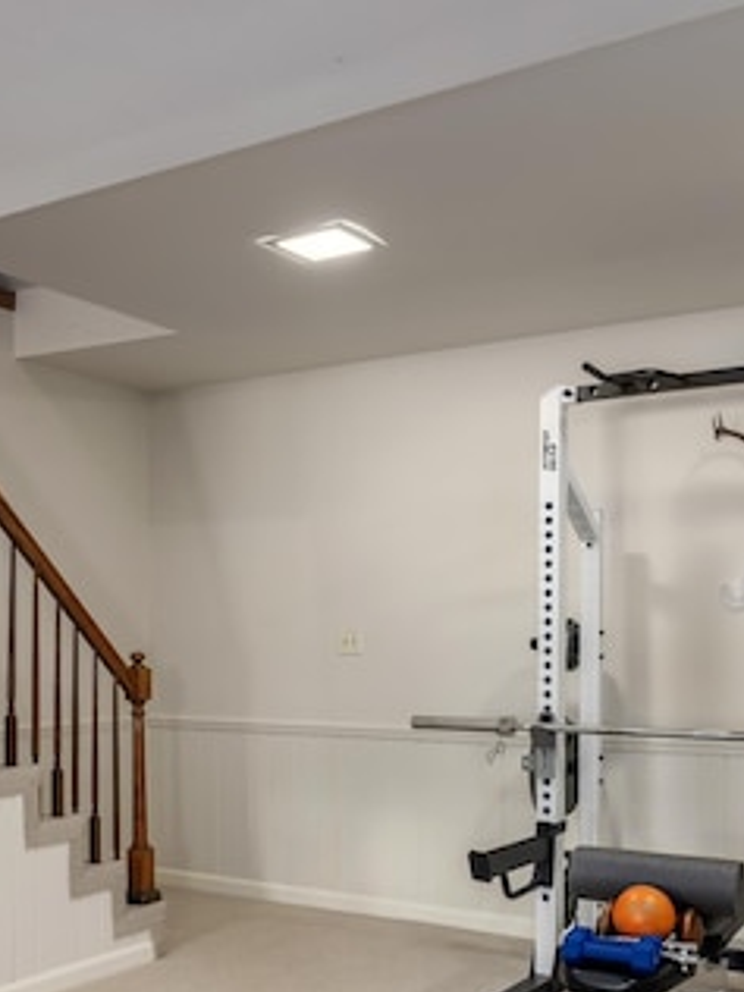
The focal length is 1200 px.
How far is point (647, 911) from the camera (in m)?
3.281
